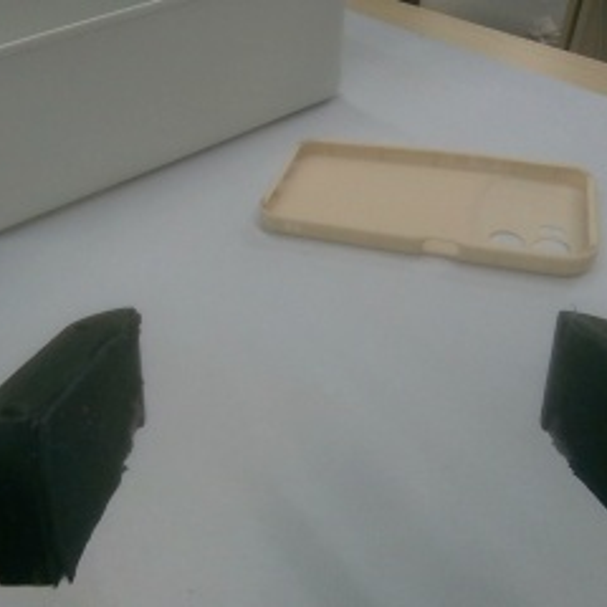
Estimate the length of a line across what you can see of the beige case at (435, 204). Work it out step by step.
Actual size ≈ 16.9 cm
Endpoints: (275, 184), (594, 224)
Apparent size = √((594 − 275)² + (224 − 184)²) = 321 px
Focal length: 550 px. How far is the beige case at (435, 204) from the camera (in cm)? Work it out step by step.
Distance = focal length × actual size ÷ apparent size = 550 × 16.9 ÷ 321 = 29.0 cm
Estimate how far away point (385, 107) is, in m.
0.378
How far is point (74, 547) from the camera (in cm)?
7.0
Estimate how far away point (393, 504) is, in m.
0.187
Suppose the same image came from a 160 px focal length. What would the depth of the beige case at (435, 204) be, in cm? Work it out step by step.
Distance = focal length × actual size ÷ apparent size = 160 × 16.9 ÷ 321 = 8.4 cm
